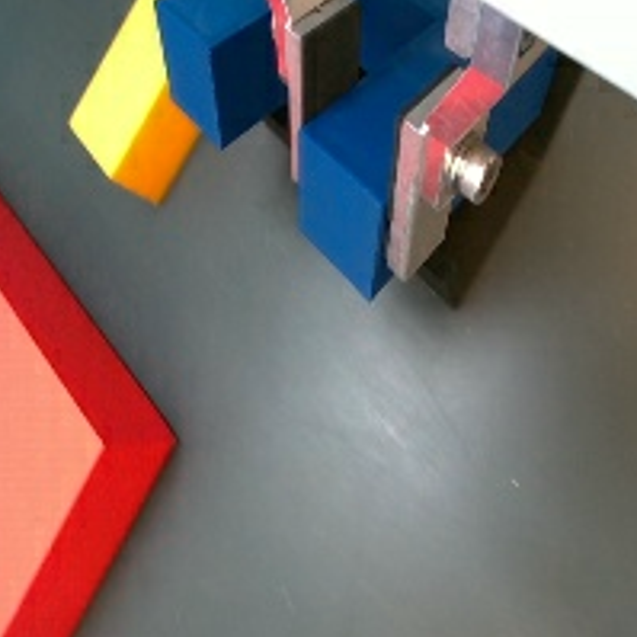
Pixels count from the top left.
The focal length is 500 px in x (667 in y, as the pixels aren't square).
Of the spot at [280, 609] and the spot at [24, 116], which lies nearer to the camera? The spot at [280, 609].
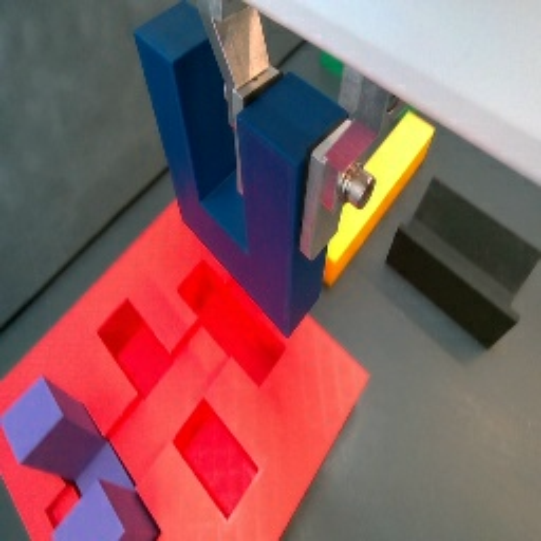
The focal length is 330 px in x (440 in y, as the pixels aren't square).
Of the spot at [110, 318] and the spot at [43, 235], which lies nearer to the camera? The spot at [110, 318].
